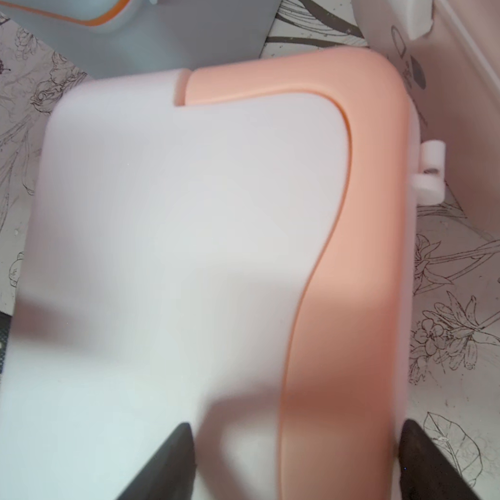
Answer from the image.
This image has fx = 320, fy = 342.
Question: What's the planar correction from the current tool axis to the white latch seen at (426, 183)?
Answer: right by 4.0 cm; up by 6.3 cm

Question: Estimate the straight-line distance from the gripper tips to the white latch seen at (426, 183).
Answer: 8.3 cm

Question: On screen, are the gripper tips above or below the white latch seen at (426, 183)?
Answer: below

